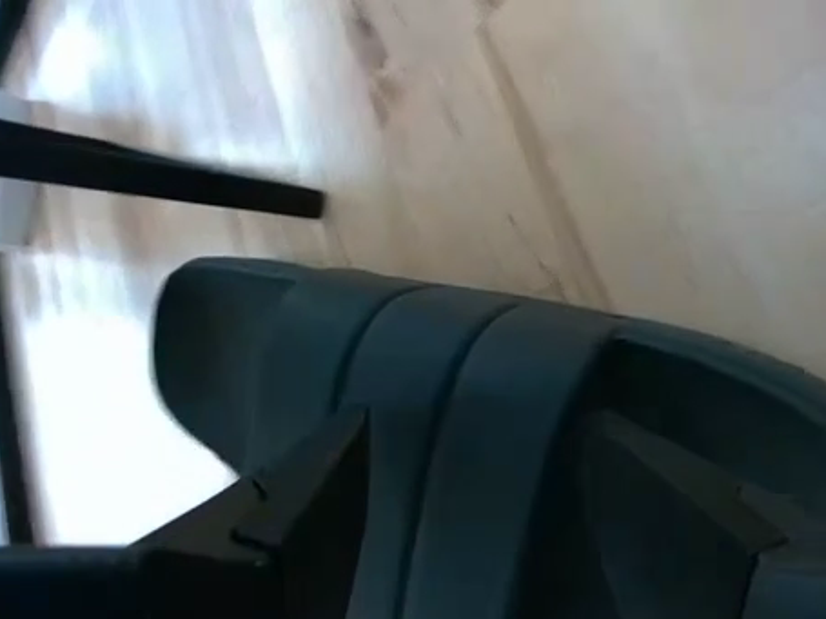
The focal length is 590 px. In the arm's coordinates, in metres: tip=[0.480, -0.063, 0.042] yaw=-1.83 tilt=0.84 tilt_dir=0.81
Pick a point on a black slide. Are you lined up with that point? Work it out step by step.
Black slide: at (476, 369)
Where the gripper would land if it went straight down: (496, 432)
Error right in the picture ≈ -0.006 m
Error up in the picture ≈ 0.012 m
Picture right, in the arm's axes = (cos(yaw), sin(yaw)) = (cos(-1.83), sin(-1.83)) = (-0.256, -0.967)
Picture up, in the arm's axes = (-sin(yaw), cos(yaw)) = (0.967, -0.256)
Move = error right × picture right + error up × picture up = -0.006 × (-0.256, -0.967) + 0.012 × (0.967, -0.256) = (0.013, 0.003) m
New position = tip + move = (0.480, -0.063) + (0.013, 0.003) = (0.493, -0.060) m
Length of the move = √(0.013² + 0.003²) = 0.013 m
Lined up (within 0.02 m)? 0.013 < 0.02, so yes
